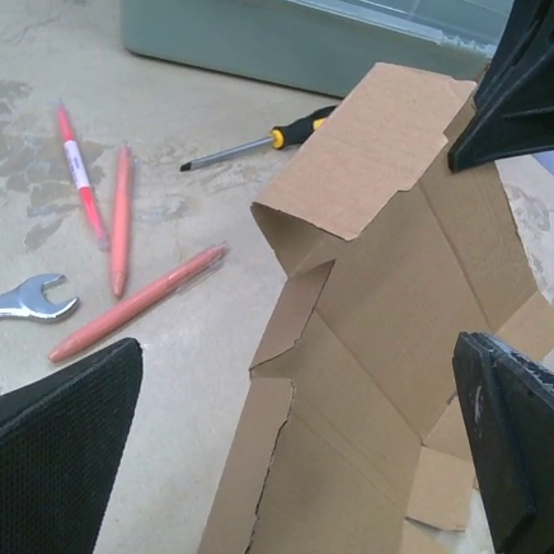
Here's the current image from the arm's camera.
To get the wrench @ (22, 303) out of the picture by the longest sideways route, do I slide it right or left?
Right.
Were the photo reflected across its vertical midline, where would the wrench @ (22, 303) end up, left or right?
Right.
